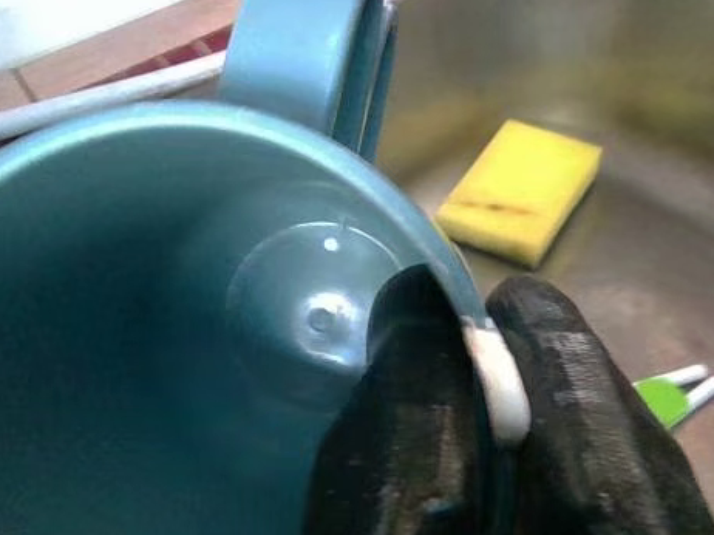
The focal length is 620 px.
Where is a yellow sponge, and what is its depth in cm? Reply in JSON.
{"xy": [532, 175], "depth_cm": 37.8}
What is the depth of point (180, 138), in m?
0.077
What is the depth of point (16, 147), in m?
0.066
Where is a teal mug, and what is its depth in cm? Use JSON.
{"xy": [156, 276], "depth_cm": 12.0}
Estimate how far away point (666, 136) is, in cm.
37.7
